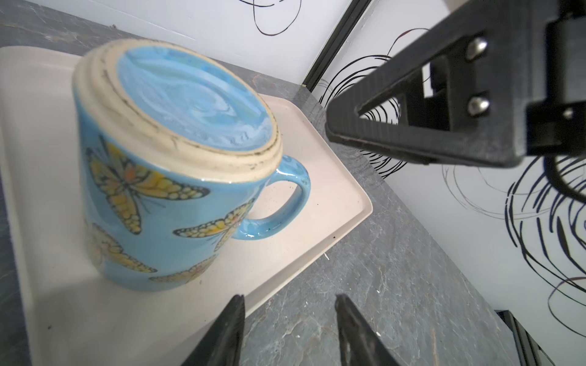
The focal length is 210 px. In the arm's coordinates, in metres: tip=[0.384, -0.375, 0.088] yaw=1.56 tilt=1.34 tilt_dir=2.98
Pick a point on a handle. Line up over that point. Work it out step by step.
Handle: pixel (253, 229)
Where the gripper would land: (227, 344)
Error right in the picture ≈ -0.011 m, ignoring height (the point only appears right of the landing spot because of the viewpoint)
Error up in the picture ≈ 0.055 m
Picture right, in the arm's axes = (cos(yaw), sin(yaw)) = (cos(1.56), sin(1.56)) = (0.011, 1.000)
Picture up, in the arm's axes = (-sin(yaw), cos(yaw)) = (-1.000, 0.011)
Move = error right × picture right + error up × picture up = -0.011 × (0.011, 1.000) + 0.055 × (-1.000, 0.011) = (-0.055, -0.010) m
Target = tip + move = (0.384, -0.375) + (-0.055, -0.010) = (0.329, -0.385) m
Length of the move = √((-0.055)² + (-0.010)²) = 0.056 m
Lined up to begin with (within 0.02 m)? 0.056 ≥ 0.02, so no
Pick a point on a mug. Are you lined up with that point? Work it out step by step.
Mug: pixel (182, 156)
Where the gripper would land: (227, 344)
Error right in the picture ≈ -0.063 m
Error up in the picture ≈ 0.019 m
Picture right, in the arm's axes = (cos(yaw), sin(yaw)) = (cos(1.56), sin(1.56)) = (0.011, 1.000)
Picture up, in the arm's axes = (-sin(yaw), cos(yaw)) = (-1.000, 0.011)
Move = error right × picture right + error up × picture up = -0.063 × (0.011, 1.000) + 0.019 × (-1.000, 0.011) = (-0.020, -0.063) m
Target = tip + move = (0.384, -0.375) + (-0.020, -0.063) = (0.364, -0.438) m
Length of the move = √((-0.020)² + (-0.063)²) = 0.066 m
Lined up (within 0.02 m)? 0.066 ≥ 0.02, so no
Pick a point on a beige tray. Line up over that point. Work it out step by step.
Beige tray: pixel (92, 322)
Where the gripper would land: (227, 344)
Error right in the picture ≈ -0.077 m
Error up in the picture ≈ 0.001 m
Picture right, in the arm's axes = (cos(yaw), sin(yaw)) = (cos(1.56), sin(1.56)) = (0.011, 1.000)
Picture up, in the arm's axes = (-sin(yaw), cos(yaw)) = (-1.000, 0.011)
Move = error right × picture right + error up × picture up = -0.077 × (0.011, 1.000) + 0.001 × (-1.000, 0.011) = (-0.002, -0.077) m
Target = tip + move = (0.384, -0.375) + (-0.002, -0.077) = (0.382, -0.452) m
Length of the move = √((-0.002)² + (-0.077)²) = 0.077 m
Lined up to begin with (within 0.02 m)? 0.077 ≥ 0.02, so no
